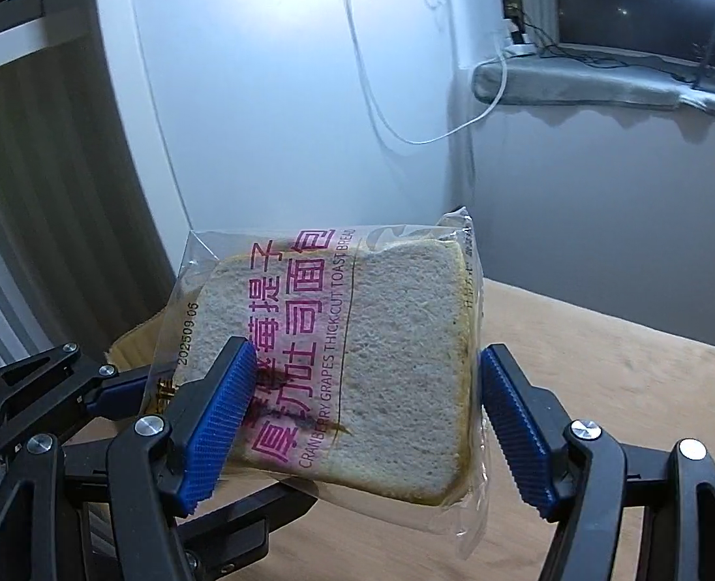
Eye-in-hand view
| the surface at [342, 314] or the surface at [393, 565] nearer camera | The surface at [342, 314] |
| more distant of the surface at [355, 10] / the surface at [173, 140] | The surface at [355, 10] |
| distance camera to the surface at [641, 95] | 51.6 cm |
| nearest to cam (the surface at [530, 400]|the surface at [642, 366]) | The surface at [530, 400] |
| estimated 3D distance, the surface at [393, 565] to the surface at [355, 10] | 64.9 cm |
